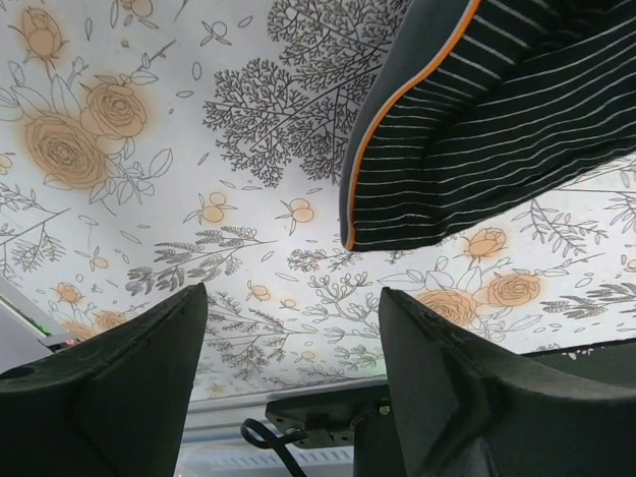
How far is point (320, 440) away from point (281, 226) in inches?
9.11

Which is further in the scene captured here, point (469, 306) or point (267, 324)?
point (267, 324)

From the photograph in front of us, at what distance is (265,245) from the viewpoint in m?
0.239

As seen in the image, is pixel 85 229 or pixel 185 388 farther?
pixel 85 229

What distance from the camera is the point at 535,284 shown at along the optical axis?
240mm

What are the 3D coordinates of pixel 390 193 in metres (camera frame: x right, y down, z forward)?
(0.028, -0.017, 0.172)

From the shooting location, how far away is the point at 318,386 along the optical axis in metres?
0.330

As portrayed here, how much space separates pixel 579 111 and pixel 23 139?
0.235 m

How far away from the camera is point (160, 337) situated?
10.0 centimetres

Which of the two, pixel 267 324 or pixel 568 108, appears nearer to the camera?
pixel 568 108

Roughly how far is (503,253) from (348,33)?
134 mm

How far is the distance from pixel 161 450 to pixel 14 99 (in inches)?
7.01

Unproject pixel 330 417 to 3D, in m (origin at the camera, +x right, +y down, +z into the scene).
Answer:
(0.009, 0.142, 0.345)

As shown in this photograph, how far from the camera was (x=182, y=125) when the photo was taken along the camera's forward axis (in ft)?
0.640

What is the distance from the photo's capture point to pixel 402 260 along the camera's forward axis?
9.36 inches

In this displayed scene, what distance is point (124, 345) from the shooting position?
88 millimetres

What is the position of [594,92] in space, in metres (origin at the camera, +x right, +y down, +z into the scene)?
(0.081, -0.043, 0.132)

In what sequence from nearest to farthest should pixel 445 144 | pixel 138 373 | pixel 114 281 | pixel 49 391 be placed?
pixel 49 391
pixel 138 373
pixel 445 144
pixel 114 281

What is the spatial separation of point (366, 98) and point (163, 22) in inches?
3.31

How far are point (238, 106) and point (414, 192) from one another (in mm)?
83

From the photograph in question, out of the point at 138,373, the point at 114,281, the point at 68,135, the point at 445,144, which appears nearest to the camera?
the point at 138,373

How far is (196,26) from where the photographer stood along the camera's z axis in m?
0.167

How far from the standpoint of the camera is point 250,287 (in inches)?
10.34
